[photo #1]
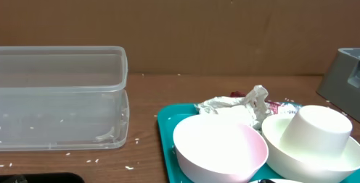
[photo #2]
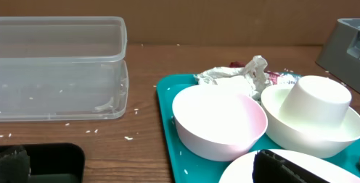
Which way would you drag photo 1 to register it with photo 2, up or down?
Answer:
Up
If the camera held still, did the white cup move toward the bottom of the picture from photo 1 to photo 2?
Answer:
No
